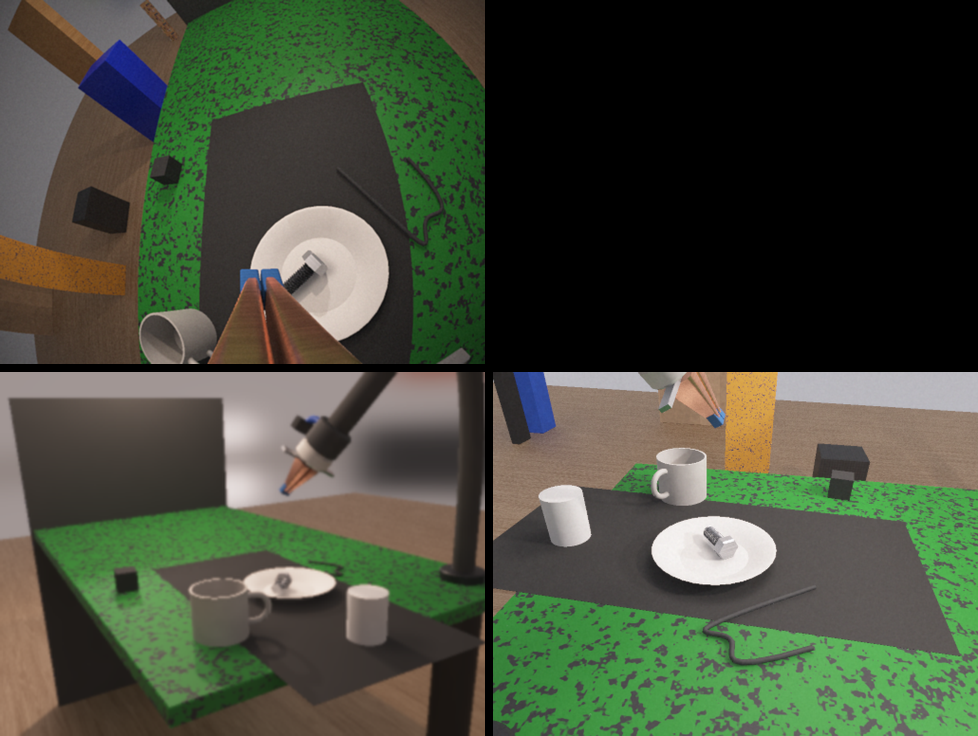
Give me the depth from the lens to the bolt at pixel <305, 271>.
0.245 meters
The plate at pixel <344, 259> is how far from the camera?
0.249 meters
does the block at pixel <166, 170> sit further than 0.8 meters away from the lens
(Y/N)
N
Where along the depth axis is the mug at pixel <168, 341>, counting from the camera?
0.288 meters
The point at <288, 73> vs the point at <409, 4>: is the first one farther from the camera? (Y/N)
N
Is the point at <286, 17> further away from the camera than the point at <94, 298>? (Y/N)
N
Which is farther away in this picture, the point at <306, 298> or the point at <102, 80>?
the point at <102, 80>
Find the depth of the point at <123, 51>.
1.062 meters
